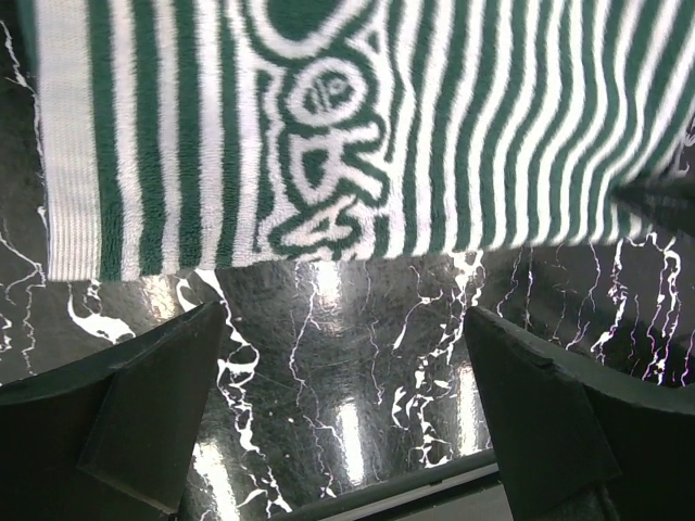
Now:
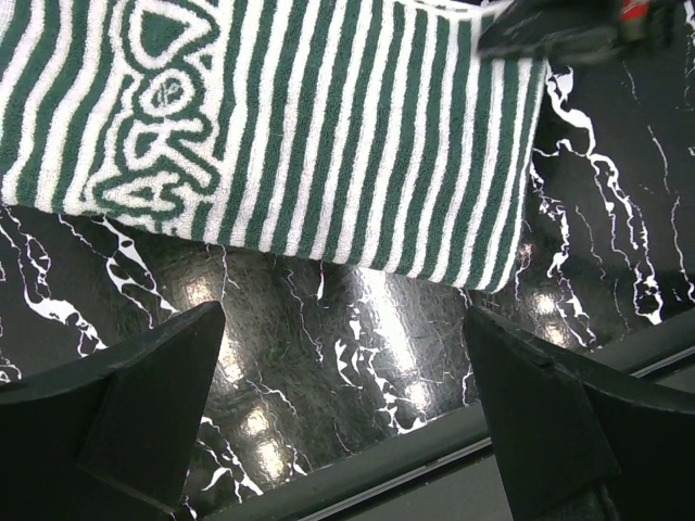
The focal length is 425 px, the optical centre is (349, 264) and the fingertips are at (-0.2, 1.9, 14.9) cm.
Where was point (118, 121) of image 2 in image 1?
[274, 141]
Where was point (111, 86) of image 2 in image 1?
[244, 91]
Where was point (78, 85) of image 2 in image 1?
[208, 100]
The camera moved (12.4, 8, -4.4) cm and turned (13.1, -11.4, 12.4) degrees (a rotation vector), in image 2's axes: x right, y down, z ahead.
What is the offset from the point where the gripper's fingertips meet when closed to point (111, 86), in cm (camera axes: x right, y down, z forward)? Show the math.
Match in image 1: (244, 91)
Lens distortion: small
Without the rotation = (244, 91) rotated by (-13.1, 11.4, -12.4) degrees = (312, 215)
Parallax in x = 312 − 111 = 201 px
Pixels from centre = 312 − 349 = -37 px
Depth = (focal length × move right − pixels from centre × move ahead) ÷ parallax = (425 × 12.4 − (-37) × (-4.4)) ÷ 201 = (5270 − 162.8) ÷ 201 = 5107.2 ÷ 201 = 25.4 cm
Right of the camera ≈ -14.4 cm
Down from the camera ≈ -10.8 cm
Offset = (right, down, depth) − fingertips = (-14.4, -10.8, 25.4) − (-0.2, 1.9, 14.9) = (-14.2, -12.7, 10.5) cm
Is that point where the fingertips would close? no
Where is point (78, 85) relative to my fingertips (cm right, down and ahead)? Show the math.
Match in image 1: (208, 100)
Lens distortion: small
Without the rotation = (208, 100) rotated by (-13.1, 11.4, -12.4) degrees = (283, 230)
Parallax in x = 283 − 78 = 205 px
Pixels from centre = 283 − 349 = -66 px
Depth = (focal length × move right − pixels from centre × move ahead) ÷ parallax = (425 × 12.4 − (-66) × (-4.4)) ÷ 205 = (5270 − 290.4) ÷ 205 = 4979.6 ÷ 205 = 24.3 cm
Right of the camera ≈ -15.7 cm
Down from the camera ≈ -10.4 cm
Offset = (right, down, depth) − fingertips = (-15.7, -10.4, 24.3) − (-0.2, 1.9, 14.9) = (-15.5, -12.3, 9.4) cm
Is that point where the fingertips would close? no
